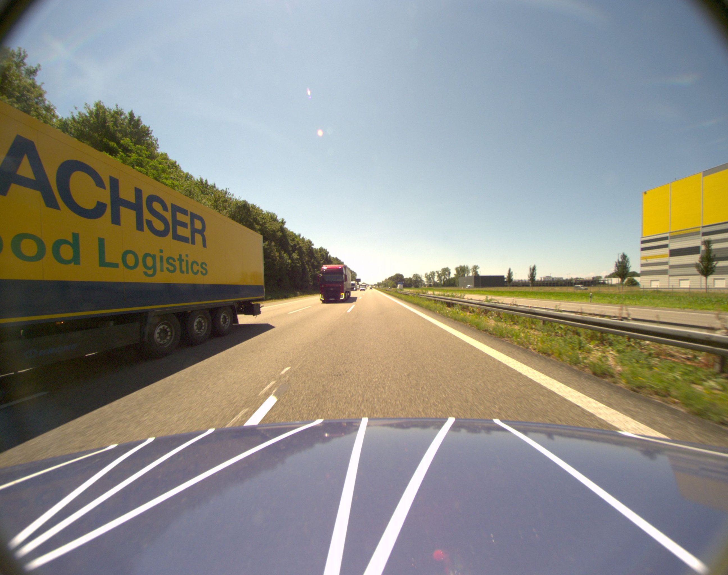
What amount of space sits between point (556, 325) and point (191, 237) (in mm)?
10073

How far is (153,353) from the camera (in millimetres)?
5646

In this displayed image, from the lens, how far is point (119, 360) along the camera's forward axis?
6.30 metres

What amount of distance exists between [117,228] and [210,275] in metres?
2.96

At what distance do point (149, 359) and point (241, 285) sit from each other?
420cm

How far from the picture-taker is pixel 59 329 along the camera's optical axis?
12.6ft

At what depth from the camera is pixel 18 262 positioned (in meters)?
3.40

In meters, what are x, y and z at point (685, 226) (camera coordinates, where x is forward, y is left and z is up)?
(63.27, -79.17, 15.84)

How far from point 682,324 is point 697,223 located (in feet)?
277

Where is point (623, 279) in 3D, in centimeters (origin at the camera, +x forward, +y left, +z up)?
(6012, -6069, 251)

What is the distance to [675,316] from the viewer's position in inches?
564

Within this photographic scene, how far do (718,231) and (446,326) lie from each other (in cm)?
9026

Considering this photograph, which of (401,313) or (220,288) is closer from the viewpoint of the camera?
(220,288)

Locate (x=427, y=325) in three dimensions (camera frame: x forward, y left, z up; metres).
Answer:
(10.39, -2.54, -1.43)

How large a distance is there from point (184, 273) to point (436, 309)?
1222 cm

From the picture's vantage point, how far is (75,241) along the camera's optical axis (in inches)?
160

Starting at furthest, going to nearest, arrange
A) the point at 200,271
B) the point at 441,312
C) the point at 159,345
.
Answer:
the point at 441,312 > the point at 200,271 > the point at 159,345

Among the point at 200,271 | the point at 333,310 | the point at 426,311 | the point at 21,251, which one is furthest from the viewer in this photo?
the point at 333,310

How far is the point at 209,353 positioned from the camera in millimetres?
6811

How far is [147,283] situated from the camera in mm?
5379

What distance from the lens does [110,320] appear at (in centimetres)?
458

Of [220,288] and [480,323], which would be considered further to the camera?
[480,323]

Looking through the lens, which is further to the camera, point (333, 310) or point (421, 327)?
point (333, 310)
